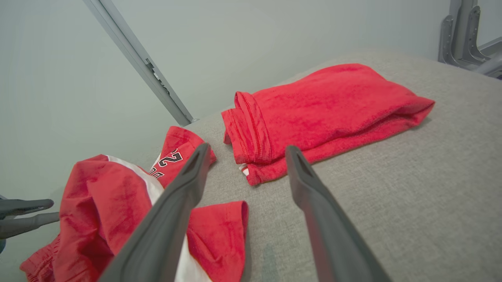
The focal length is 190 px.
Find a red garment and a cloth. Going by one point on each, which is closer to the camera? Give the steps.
Red garment: at (330, 112), depth ~ 22.0 cm
Cloth: at (112, 191), depth ~ 17.8 cm
Compare the depths: 17.8 < 22.0
Closer: cloth
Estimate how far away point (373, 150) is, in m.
0.19
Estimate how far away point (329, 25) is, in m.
0.61
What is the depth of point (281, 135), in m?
0.22
